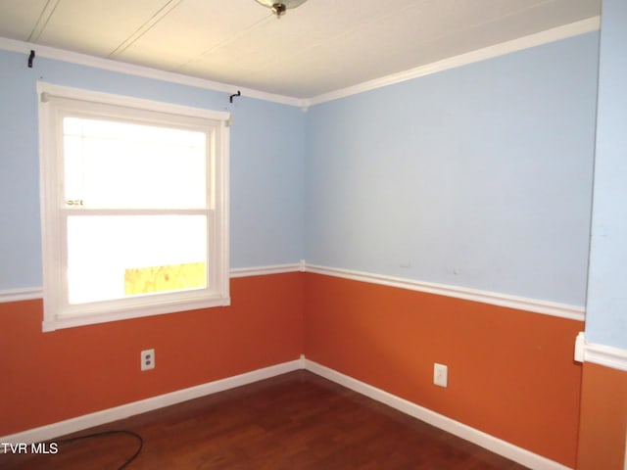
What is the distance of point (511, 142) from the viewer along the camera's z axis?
2332mm

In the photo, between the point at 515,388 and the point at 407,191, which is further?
the point at 407,191

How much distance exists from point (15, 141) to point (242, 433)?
2202mm

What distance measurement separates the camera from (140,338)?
9.42ft

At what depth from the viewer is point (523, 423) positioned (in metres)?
2.32

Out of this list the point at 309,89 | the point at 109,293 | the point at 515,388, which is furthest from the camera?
the point at 309,89

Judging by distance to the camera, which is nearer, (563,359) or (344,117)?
(563,359)

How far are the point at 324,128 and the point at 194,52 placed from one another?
1.29 meters

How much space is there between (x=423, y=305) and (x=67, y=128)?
255cm

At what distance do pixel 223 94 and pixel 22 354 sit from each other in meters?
2.17

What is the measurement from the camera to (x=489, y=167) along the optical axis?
2.43 meters

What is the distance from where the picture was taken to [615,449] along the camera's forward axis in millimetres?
1577

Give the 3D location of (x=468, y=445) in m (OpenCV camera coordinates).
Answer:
(0.94, 1.27, 2.52)

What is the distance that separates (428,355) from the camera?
9.12ft

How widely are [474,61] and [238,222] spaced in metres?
1.99

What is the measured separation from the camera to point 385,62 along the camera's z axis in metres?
2.64

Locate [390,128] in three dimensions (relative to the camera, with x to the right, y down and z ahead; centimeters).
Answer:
(55, -76, 297)

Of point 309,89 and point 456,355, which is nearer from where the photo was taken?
point 456,355

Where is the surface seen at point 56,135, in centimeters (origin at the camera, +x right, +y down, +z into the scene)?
(-156, -60, 253)

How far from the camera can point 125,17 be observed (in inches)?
79.2

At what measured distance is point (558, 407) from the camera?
2.19 m

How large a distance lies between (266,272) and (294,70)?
5.25 ft

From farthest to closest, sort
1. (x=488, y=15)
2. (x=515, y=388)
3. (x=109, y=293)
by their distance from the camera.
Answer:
1. (x=109, y=293)
2. (x=515, y=388)
3. (x=488, y=15)
